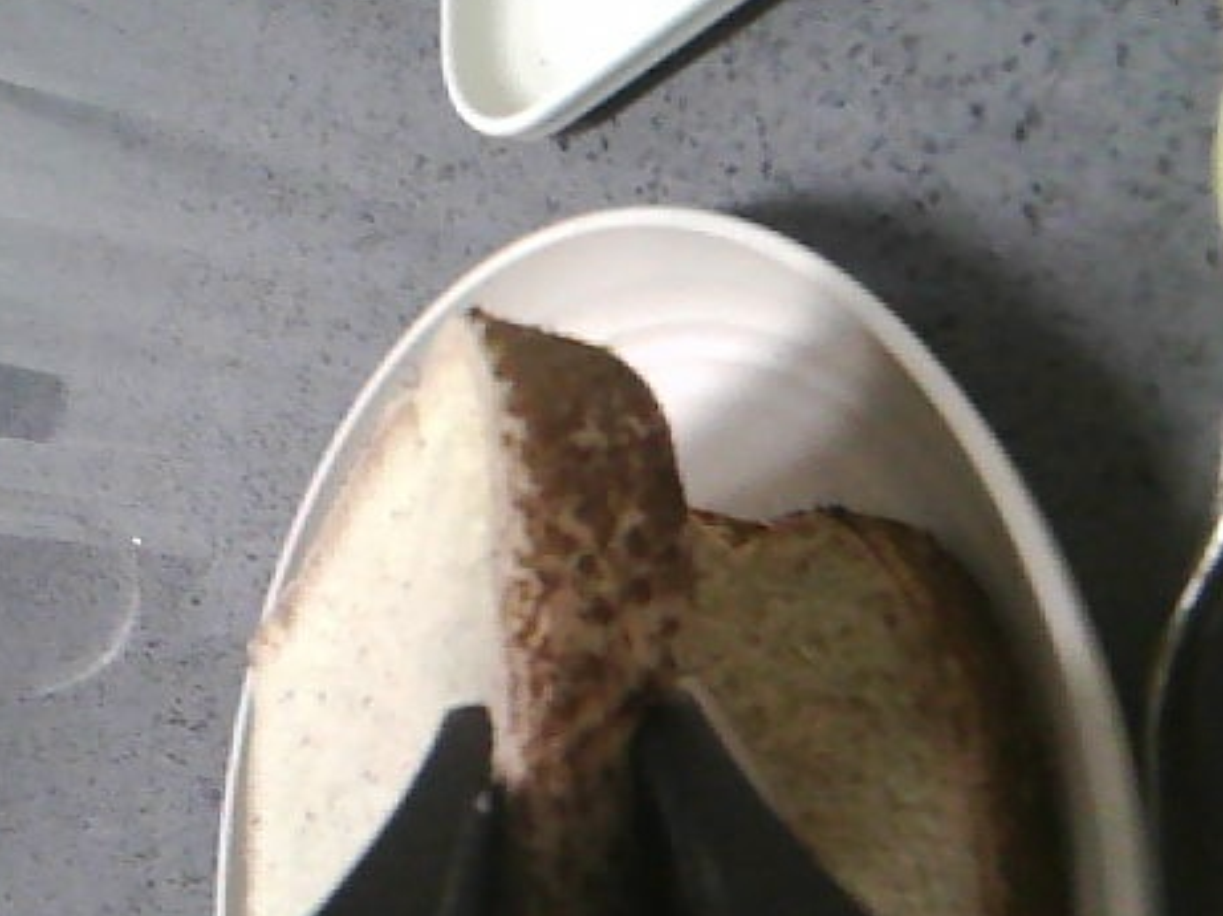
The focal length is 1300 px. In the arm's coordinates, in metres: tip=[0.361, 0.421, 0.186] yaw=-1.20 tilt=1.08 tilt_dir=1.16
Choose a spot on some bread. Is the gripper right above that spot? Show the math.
Bread: pixel (383, 606)
Where the gripper would land: (903, 807)
Error right in the picture ~ -0.034 m
Error up in the picture ~ 0.023 m
Picture right, in the arm's axes = (cos(yaw), sin(yaw)) = (cos(-1.20), sin(-1.20)) = (0.362, -0.932)
Picture up, in the arm's axes = (-sin(yaw), cos(yaw)) = (0.932, 0.362)
Move = error right * picture right + error up * picture up = -0.034 * (0.362, -0.932) + 0.023 * (0.932, 0.362) = (0.009, 0.040) m
Goal = tip + move = (0.361, 0.421) + (0.009, 0.040) = (0.370, 0.461) m
Length of the move = sqrt(0.009**2 + 0.040**2) = 0.041 m
Lined up (within 0.02 m)? 0.041 >= 0.02, so no
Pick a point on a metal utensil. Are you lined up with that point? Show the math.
Metal utensil: pixel (1219, 527)
Where the gripper would land: (903, 807)
Error right in the picture ~ 0.029 m
Error up in the picture ~ 0.027 m
Picture right, in the arm's axes = (cos(yaw), sin(yaw)) = (cos(-1.20), sin(-1.20)) = (0.362, -0.932)
Picture up, in the arm's axes = (-sin(yaw), cos(yaw)) = (0.932, 0.362)
Move = error right * picture right + error up * picture up = 0.029 * (0.362, -0.932) + 0.027 * (0.932, 0.362) = (0.036, -0.017) m
Goal = tip + move = (0.361, 0.421) + (0.036, -0.017) = (0.397, 0.404) m
Length of the move = sqrt(0.036**2 + (-0.017)**2) = 0.040 m
Lined up (within 0.02 m)? 0.040 >= 0.02, so no
